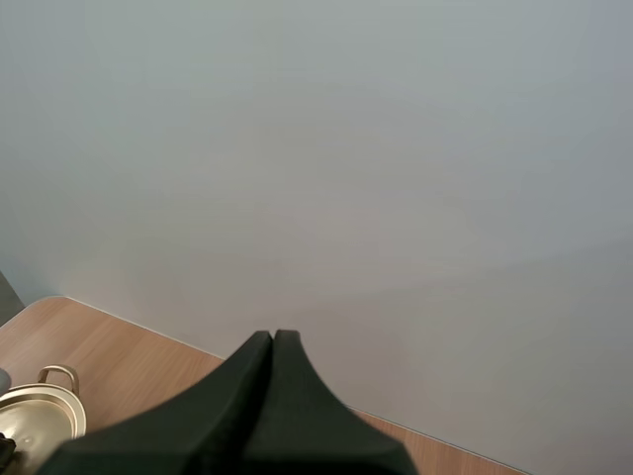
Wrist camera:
The spot at pixel (425, 408) is how far from the camera?
a) 320 mm b) 529 mm
Answer: b
The spot at pixel (55, 383) is how far from the camera?
a) 1446 mm b) 918 mm c) 370 mm d) 583 mm
Answer: d
The spot at pixel (194, 161) is how far from the camera?
a) 765 mm b) 401 mm
Answer: b
The spot at pixel (547, 454) is how far from the camera?
a) 500 mm b) 877 mm
Answer: a
The spot at pixel (224, 138) is how far from the camera?
a) 372 mm b) 1365 mm c) 194 mm d) 712 mm
Answer: a
The spot at pixel (429, 115) is how far from the camera?
a) 298 mm b) 83 mm c) 157 mm d) 566 mm
Answer: a
Please tell me the depth of the spot at pixel (19, 53) as seen from the camera.
a) 396 mm b) 196 mm
Answer: a
